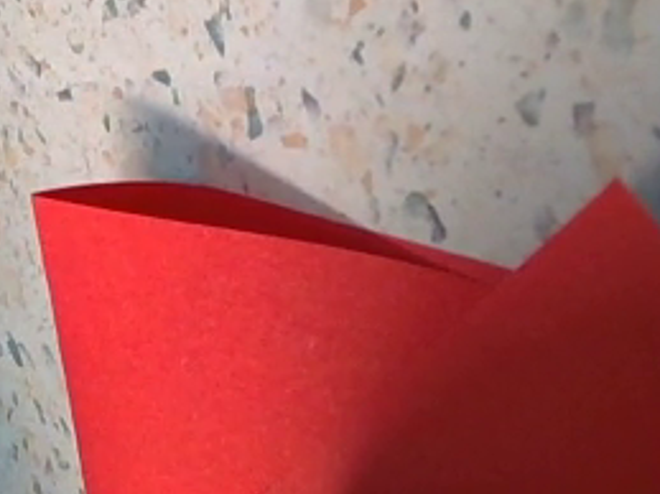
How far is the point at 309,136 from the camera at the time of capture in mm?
87

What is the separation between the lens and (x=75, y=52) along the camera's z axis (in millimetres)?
113

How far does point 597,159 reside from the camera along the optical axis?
6.6 cm

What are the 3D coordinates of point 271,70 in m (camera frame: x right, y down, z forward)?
(-0.005, -0.016, 0.088)

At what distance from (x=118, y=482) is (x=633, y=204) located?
7.2 cm

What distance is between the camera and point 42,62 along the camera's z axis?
0.119 metres

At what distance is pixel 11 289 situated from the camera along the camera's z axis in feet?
0.456

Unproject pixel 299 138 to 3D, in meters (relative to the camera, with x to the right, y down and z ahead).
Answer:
(-0.003, -0.010, 0.088)

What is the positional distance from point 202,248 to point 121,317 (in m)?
0.016

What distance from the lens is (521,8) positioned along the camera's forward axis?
68 millimetres

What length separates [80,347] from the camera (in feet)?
0.361

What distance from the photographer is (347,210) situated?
8.5cm

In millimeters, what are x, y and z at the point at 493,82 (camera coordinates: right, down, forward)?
(12, -12, 71)

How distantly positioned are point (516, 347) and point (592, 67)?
0.020m

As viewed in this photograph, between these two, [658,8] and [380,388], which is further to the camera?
[380,388]

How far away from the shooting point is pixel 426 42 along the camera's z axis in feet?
0.246

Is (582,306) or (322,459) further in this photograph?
(322,459)

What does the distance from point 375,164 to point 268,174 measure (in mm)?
14

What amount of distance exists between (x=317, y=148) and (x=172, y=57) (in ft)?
0.073
